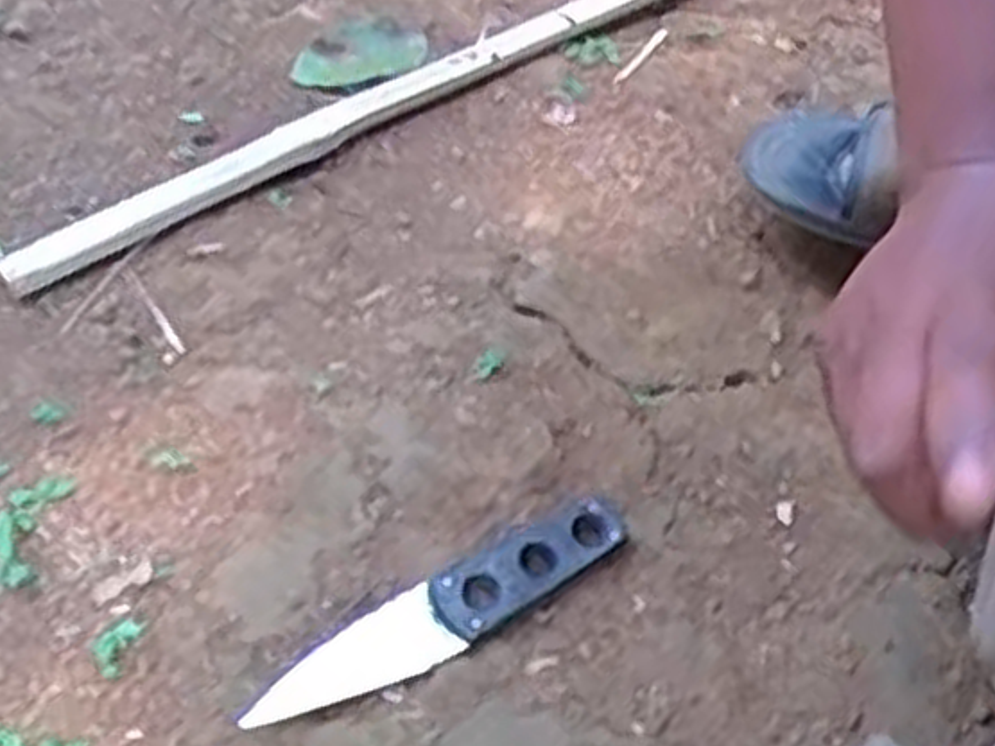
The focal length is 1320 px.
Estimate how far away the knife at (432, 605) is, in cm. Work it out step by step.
Edges: (243, 730), (620, 514)
Real size parallel to the image plane ≈ 16.1 cm
Apparent size = sqrt((620 - 243)^2 + (730 - 514)^2) = 434 px
Distance = focal length * real size / apparent size = 1320 * 16.1 / 434 = 49.0 cm
